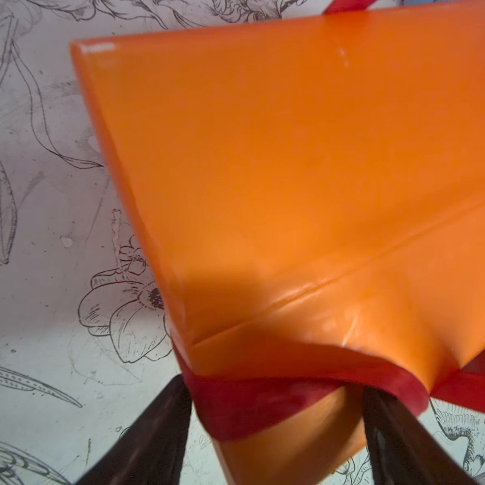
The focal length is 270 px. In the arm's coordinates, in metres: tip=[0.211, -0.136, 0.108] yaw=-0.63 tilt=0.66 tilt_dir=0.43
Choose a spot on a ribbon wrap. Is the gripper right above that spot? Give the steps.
Ribbon wrap: at (261, 403)
Where the gripper would land: (278, 391)
Gap right in the picture ~ -0.011 m
Gap up in the picture ~ 0.005 m (as if seen from straight overhead; perspective puts the point's pixel below the landing spot)
Picture right, in the arm's axes = (cos(yaw), sin(yaw)) = (cos(-0.63), sin(-0.63)) = (0.808, -0.589)
Picture up, in the arm's axes = (-sin(yaw), cos(yaw)) = (0.589, 0.808)
Move = gap right * picture right + gap up * picture up = -0.011 * (0.808, -0.589) + 0.005 * (0.589, 0.808) = (-0.006, 0.011) m
Goal = tip + move = (0.211, -0.136) + (-0.006, 0.011) = (0.205, -0.125) m
Distance to move = sqrt((-0.006)**2 + 0.011**2) = 0.013 m
Lined up (within 0.02 m)? 0.013 < 0.02, so yes
